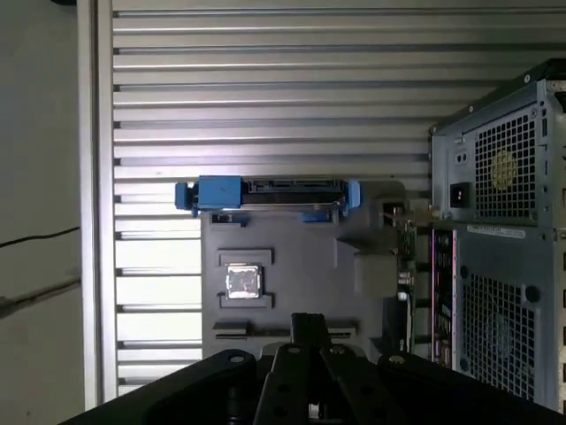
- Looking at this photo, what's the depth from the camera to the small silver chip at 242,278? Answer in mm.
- Around 355mm.
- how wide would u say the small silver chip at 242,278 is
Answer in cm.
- Around 3.6cm.
